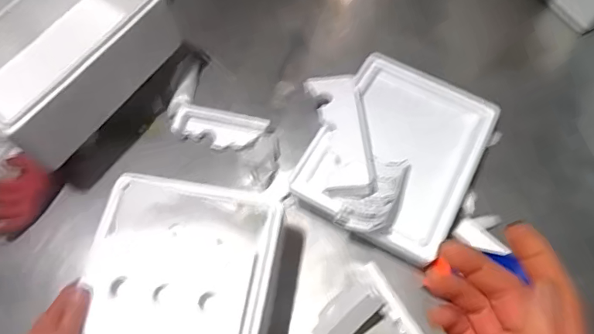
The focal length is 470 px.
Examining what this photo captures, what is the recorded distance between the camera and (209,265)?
566 millimetres

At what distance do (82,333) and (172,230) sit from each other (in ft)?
0.50

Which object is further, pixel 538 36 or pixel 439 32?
pixel 439 32

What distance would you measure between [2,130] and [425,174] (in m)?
0.57

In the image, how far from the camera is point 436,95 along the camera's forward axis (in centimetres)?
76.3

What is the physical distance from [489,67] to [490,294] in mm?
706

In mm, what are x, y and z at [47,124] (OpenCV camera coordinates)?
(-352, -61, 665)

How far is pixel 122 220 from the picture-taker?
0.59 meters

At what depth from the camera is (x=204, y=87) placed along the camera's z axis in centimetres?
84.1

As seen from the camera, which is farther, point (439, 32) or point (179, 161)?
point (439, 32)

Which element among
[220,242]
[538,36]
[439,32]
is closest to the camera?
[220,242]

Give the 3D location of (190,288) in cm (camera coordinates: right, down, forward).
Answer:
(-12.6, 14.4, 55.9)

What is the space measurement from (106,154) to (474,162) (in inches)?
23.14

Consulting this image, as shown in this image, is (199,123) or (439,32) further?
(439,32)

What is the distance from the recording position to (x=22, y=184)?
74.5 centimetres

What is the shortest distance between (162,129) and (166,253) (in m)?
0.28

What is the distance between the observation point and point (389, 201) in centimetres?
64.3

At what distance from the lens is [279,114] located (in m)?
0.81

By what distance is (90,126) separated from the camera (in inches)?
27.38

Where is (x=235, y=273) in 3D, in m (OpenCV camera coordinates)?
(-0.073, 0.126, 0.560)

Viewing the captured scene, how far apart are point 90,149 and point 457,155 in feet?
1.92

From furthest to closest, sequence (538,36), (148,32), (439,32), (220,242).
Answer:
(439,32) → (538,36) → (148,32) → (220,242)

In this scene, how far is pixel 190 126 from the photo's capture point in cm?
77.3
